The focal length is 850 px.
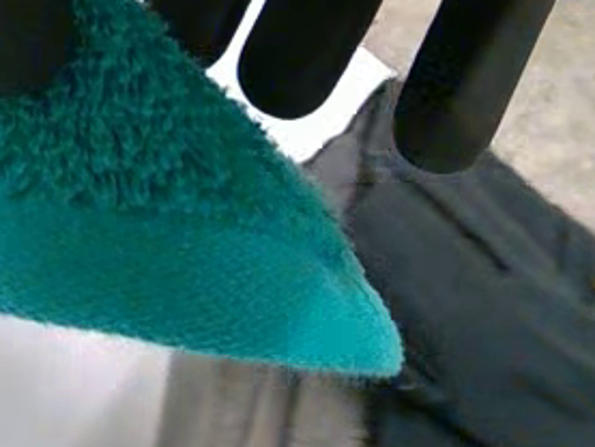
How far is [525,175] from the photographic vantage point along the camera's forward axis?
0.695 metres

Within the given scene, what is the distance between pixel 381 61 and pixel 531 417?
45.7cm

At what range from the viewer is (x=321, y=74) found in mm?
131

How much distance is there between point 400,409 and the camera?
0.263 metres

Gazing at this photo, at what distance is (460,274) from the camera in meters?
0.254

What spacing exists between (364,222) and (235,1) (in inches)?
4.77

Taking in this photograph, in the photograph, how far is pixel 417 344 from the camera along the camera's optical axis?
0.246m

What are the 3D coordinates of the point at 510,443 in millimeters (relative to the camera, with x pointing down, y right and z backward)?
(61, 58, -252)

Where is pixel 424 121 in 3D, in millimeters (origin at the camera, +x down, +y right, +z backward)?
(-15, 18, -123)

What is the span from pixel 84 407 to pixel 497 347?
13.3cm

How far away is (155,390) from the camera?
306 millimetres

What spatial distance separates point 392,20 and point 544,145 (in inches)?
5.93

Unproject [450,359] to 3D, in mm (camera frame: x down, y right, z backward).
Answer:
(37, 41, -248)

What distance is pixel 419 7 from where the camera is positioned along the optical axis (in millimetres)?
644

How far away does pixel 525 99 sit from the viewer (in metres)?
0.662

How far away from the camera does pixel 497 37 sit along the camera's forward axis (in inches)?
4.69
